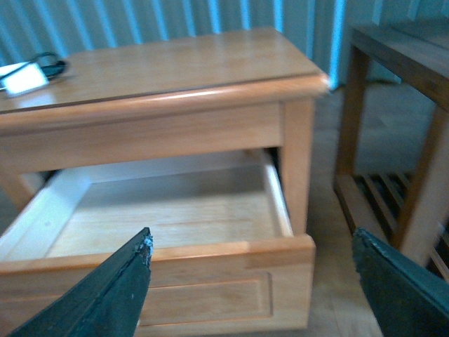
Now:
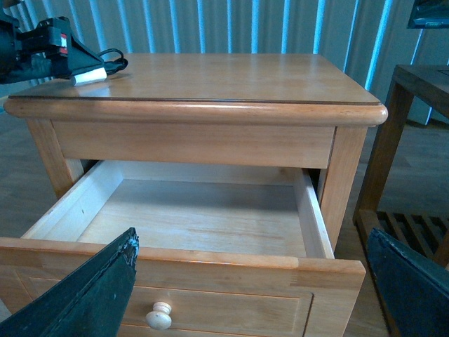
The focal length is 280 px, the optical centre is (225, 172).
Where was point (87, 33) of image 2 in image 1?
[41, 34]
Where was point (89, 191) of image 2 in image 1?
[52, 202]
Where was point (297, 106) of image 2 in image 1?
[238, 87]
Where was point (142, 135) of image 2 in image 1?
[90, 139]
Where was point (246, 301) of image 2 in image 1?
[208, 290]
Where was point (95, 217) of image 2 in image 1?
[63, 227]
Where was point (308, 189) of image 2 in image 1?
[267, 167]
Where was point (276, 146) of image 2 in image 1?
[227, 130]
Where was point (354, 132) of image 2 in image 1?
[300, 105]
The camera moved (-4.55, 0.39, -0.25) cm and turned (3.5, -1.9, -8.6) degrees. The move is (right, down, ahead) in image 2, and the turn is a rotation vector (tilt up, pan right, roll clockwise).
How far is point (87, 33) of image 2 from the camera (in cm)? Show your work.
Match in image 1: (41, 34)
Lens distortion: small
Without the rotation = (41, 34) rotated by (-3.5, 1.9, 8.6) degrees = (79, 33)
Disparity in x = 79 - 87 = -8 px, too small to triangulate
Estimated depth ≈ 155.5 cm
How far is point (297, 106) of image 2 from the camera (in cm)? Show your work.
Match in image 1: (238, 87)
Lens distortion: small
Without the rotation = (238, 87) rotated by (-3.5, 1.9, 8.6) degrees = (258, 109)
Disparity in x = 258 - 297 = -39 px
Pixels from centre = 258 - 225 = 33 px
Depth = (focal length * move right - pixels from centre * move ahead) / disparity = (280 * (-4.55) - 33 * (-0.25)) / (-39) = (-1274 - (-8.25)) / (-39) = -1265.75 / (-39) = 32.5 cm
